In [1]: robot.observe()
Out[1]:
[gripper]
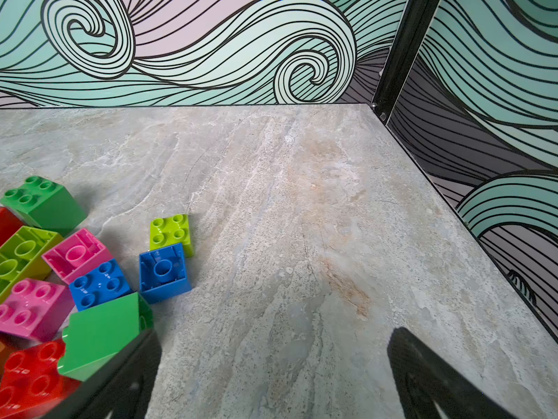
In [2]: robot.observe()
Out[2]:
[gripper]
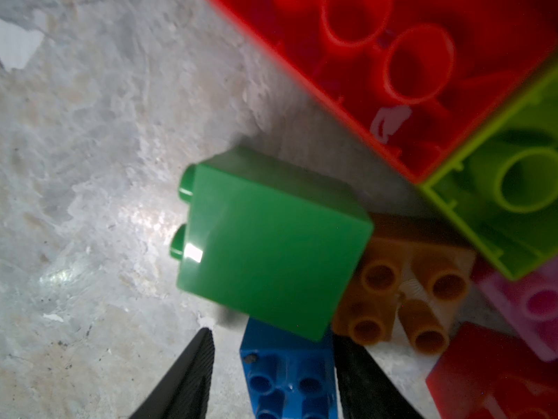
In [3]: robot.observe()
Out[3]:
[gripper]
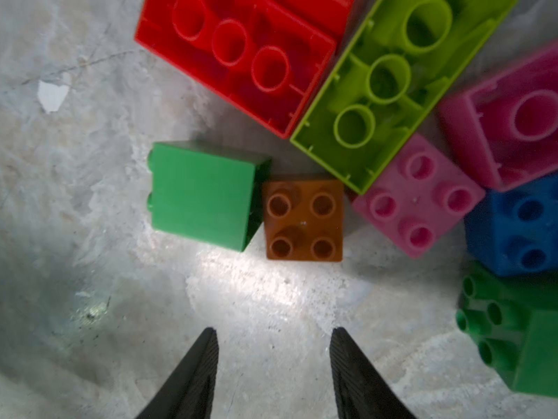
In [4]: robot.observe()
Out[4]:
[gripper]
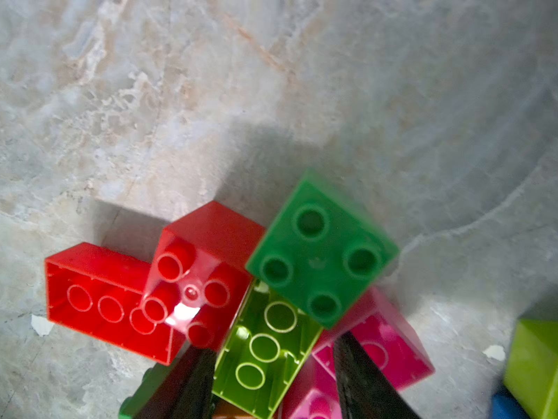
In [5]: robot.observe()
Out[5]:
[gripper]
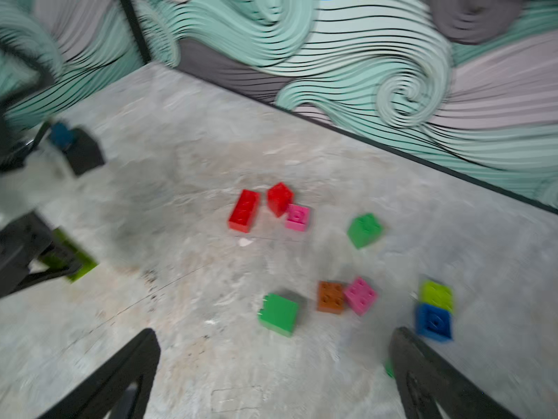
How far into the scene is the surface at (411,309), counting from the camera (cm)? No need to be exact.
approximately 33 centimetres
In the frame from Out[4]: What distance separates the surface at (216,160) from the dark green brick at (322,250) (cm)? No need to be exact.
approximately 7 centimetres
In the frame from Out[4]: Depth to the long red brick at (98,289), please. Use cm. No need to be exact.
approximately 11 centimetres
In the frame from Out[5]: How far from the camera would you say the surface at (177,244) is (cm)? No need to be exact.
approximately 35 centimetres
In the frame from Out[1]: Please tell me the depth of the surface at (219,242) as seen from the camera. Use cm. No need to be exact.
approximately 22 centimetres
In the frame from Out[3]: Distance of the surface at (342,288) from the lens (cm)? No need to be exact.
approximately 12 centimetres
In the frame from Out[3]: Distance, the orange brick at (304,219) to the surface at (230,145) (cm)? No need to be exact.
approximately 5 centimetres
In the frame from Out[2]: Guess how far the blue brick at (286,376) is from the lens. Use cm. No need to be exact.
approximately 8 centimetres
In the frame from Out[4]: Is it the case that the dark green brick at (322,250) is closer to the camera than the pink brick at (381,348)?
yes
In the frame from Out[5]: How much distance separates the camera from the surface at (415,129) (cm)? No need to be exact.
approximately 48 centimetres
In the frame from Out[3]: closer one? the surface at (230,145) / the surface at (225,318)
the surface at (230,145)
